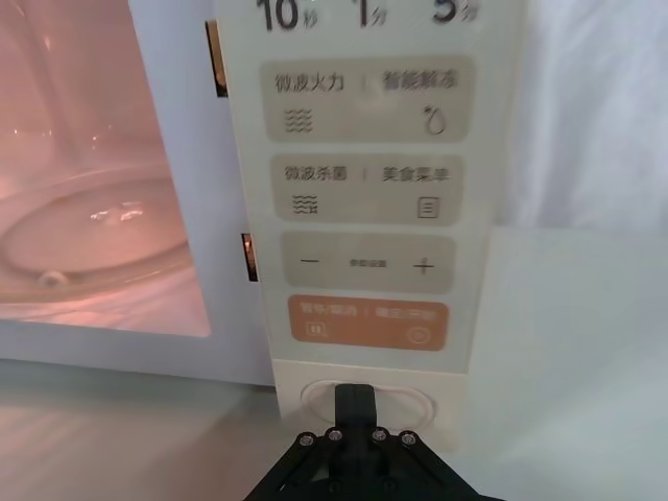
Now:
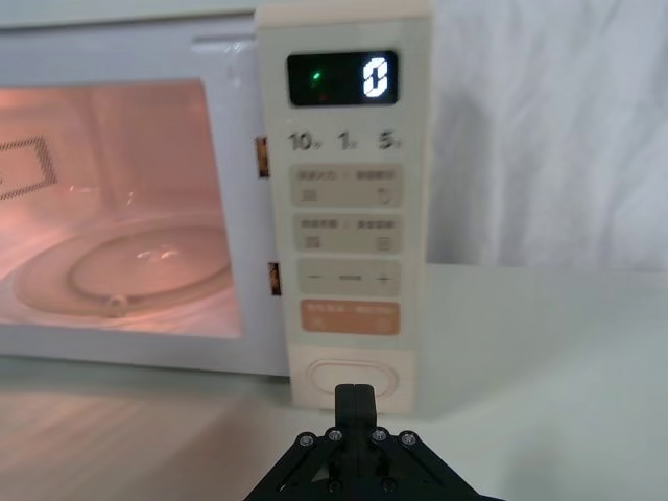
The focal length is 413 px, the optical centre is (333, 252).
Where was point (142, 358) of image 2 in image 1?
[85, 357]
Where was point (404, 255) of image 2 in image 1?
[463, 227]
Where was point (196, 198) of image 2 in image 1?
hidden
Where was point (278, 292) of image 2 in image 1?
[255, 277]
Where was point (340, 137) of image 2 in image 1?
[355, 1]
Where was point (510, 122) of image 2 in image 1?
[570, 40]
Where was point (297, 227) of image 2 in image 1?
[280, 178]
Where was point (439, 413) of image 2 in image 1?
[488, 442]
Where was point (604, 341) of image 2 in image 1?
out of view
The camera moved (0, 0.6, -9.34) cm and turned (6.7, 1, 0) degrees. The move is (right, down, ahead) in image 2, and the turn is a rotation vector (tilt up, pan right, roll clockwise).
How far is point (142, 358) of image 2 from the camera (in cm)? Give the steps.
Match in image 1: (85, 357)
Lens distortion: small
Without the rotation = (85, 357) rotated by (-6.7, -1, 0) degrees = (65, 412)
Disparity in x = 65 - 142 = -77 px
Pixels from centre = 65 - 333 = -268 px
Depth = (focal length · move right - pixels from centre · move ahead) / disparity = (413 · 0 - (-268) · (-9.34)) / (-77) = (0 - 2503.12) / (-77) = -2503.12 / (-77) = 32.5 cm
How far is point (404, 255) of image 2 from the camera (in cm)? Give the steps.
Match in image 1: (463, 227)
Lens distortion: small
Without the rotation = (463, 227) rotated by (-6.7, -1, 0) degrees = (455, 275)
Disparity in x = 455 - 404 = 51 px
Pixels from centre = 455 - 333 = 122 px
Depth = (focal length · move right - pixels from centre · move ahead) / disparity = (413 · 0 - 122 · (-9.34)) / 51 = (0 - (-1139.48)) / 51 = 1139.48 / 51 = 22.3 cm
